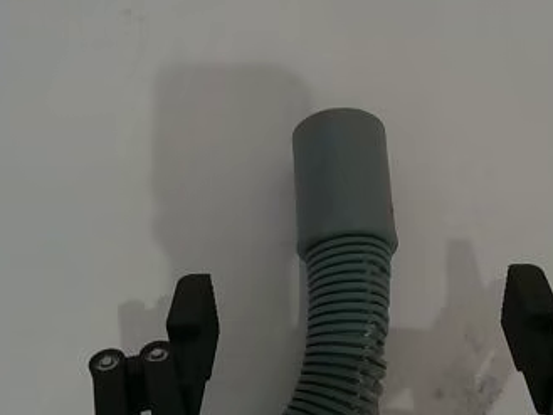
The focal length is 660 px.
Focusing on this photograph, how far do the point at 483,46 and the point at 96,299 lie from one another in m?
0.145

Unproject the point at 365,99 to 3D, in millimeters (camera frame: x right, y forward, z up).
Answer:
(28, 207, 34)

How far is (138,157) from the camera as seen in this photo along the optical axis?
198 mm

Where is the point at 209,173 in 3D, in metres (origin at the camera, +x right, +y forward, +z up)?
(-0.019, 0.197, 0.010)

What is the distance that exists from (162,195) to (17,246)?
0.136ft

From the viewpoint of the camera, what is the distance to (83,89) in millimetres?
205

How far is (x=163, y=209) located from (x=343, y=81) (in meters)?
0.069

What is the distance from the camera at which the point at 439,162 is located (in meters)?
0.201

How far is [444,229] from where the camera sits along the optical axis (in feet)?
0.631

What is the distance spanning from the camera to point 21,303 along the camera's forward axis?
183 mm

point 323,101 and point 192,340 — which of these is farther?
point 323,101

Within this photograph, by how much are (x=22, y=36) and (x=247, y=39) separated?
69mm

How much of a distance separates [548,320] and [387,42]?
0.106 m

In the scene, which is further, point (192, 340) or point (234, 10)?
point (234, 10)

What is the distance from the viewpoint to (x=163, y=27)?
214 millimetres

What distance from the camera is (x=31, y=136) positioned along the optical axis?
0.655ft

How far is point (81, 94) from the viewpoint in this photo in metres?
0.205

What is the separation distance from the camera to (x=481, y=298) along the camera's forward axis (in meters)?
0.184

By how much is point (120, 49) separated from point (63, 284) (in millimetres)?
75

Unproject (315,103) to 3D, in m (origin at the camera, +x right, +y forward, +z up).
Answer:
(0.012, 0.206, 0.032)
